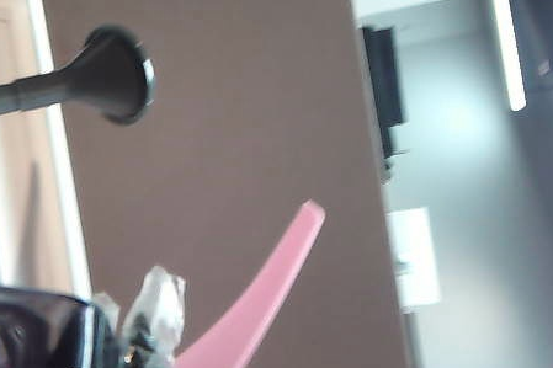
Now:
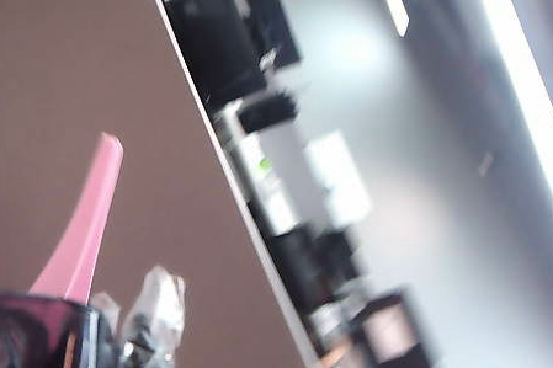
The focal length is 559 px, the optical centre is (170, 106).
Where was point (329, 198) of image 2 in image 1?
[401, 274]
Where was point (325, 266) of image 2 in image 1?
hidden
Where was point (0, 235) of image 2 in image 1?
[130, 259]
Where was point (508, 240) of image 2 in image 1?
out of view
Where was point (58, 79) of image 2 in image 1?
[232, 115]
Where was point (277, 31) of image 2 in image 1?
[385, 89]
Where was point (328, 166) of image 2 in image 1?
[408, 241]
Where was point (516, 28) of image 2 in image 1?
out of view
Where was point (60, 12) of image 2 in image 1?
[253, 48]
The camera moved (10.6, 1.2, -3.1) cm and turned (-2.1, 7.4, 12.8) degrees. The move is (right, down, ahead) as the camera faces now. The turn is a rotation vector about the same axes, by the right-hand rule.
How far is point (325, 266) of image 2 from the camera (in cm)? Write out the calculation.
In image 1: hidden, so can't triangulate
Estimated depth ~ 273.4 cm
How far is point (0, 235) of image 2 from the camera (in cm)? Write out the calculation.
In image 1: (130, 259)
Lens distortion: small
Without the rotation = (130, 259) rotated by (2.1, -7.4, -12.8) degrees = (91, 252)
Shift in x = 91 - 0 = 91 px
Pixels from centre = 91 - 170 = -79 px
Depth = (focal length * move right - pixels from centre * move ahead) / shift = (559 * 10.6 - (-79) * (-3.1)) / 91 = (5925.4 - 244.9) / 91 = 5680.5 / 91 = 62.4 cm
